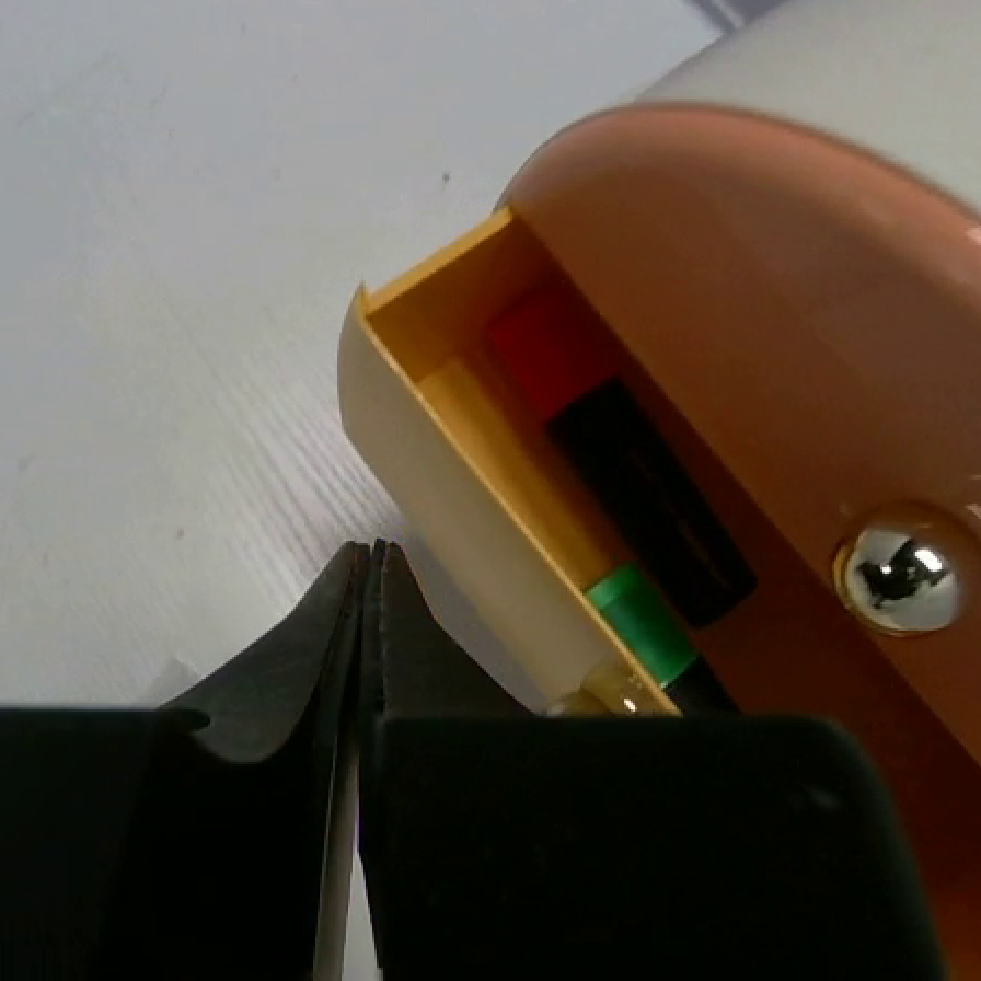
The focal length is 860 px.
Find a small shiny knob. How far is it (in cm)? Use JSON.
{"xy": [905, 576], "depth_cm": 13.9}
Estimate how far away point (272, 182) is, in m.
0.39
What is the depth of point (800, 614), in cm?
24.3
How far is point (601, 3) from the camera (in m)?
0.43
